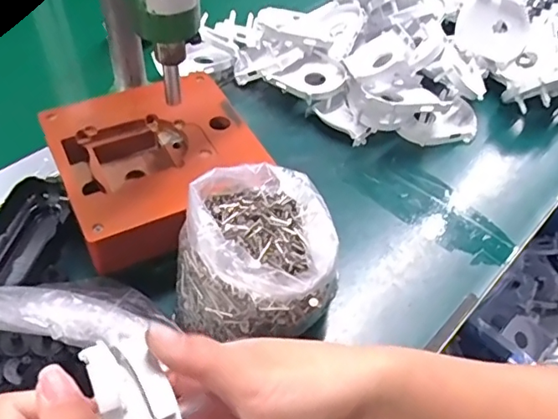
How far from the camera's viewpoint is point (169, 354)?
208mm

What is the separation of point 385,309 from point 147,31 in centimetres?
26.5

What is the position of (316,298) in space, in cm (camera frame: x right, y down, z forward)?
(2.3, 5.5, 32.8)

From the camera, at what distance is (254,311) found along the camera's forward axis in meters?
0.32

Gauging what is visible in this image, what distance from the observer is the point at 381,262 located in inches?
17.58

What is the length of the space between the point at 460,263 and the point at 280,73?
0.26 meters

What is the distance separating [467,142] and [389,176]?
0.336 feet

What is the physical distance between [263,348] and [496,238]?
30.6 centimetres

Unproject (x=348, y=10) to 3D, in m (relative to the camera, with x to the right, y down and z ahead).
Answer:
(0.078, -0.221, 0.593)

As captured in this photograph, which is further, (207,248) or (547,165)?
(547,165)

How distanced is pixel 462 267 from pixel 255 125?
247 millimetres

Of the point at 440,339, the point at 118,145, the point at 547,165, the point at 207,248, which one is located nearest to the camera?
the point at 207,248

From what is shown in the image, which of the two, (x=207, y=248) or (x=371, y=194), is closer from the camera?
(x=207, y=248)

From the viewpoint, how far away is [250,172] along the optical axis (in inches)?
14.87

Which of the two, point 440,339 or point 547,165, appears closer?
point 440,339

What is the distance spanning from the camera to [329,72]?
0.56 meters

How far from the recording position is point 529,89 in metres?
0.55

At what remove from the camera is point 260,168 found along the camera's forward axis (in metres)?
0.39

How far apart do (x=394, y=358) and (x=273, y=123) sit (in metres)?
0.34

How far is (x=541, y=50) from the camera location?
0.58 m

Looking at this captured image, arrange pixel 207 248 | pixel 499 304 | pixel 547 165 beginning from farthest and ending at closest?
1. pixel 499 304
2. pixel 547 165
3. pixel 207 248

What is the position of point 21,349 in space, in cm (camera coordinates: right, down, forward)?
(-15.8, 8.6, 32.8)

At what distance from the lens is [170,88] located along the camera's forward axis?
1.274 ft
